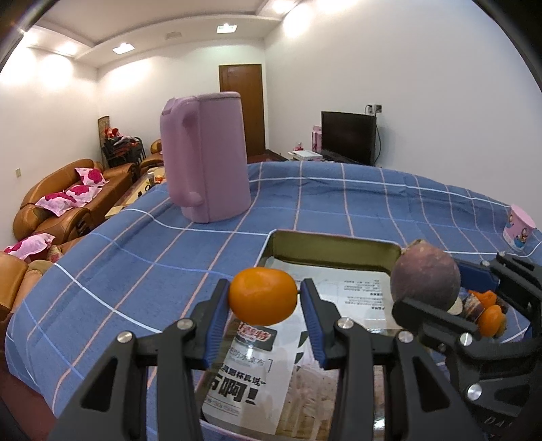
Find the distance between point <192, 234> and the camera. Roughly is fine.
32 cm
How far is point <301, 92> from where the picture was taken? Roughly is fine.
239 cm
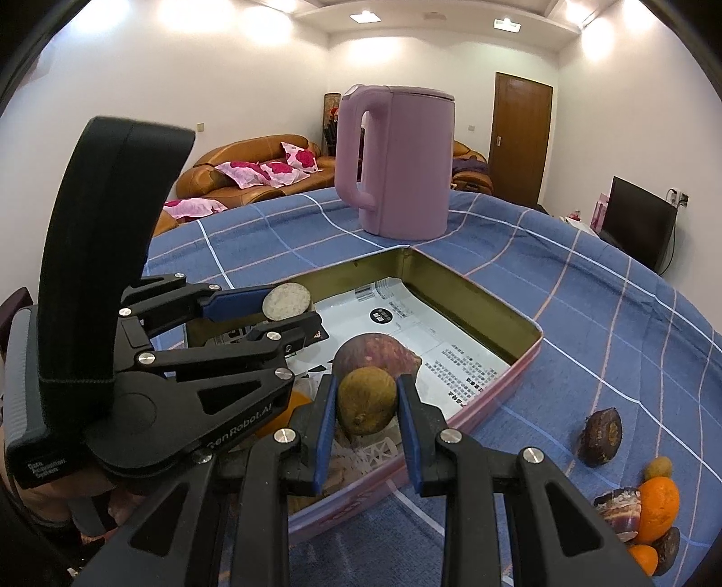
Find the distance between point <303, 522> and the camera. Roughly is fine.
8 cm
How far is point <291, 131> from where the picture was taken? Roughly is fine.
305 cm
